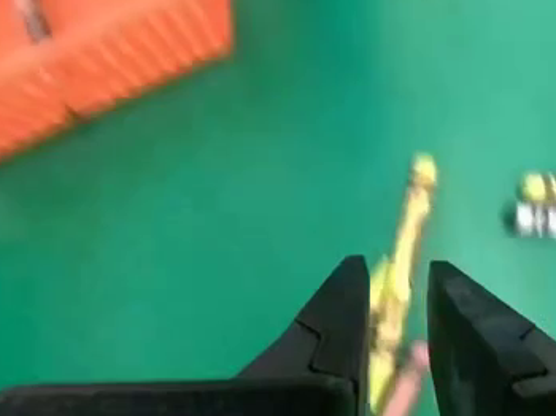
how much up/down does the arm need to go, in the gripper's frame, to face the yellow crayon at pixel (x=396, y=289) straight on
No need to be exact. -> A correction of 4 centimetres down.
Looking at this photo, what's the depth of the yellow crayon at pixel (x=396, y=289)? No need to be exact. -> It's roughly 19 centimetres from the lens.
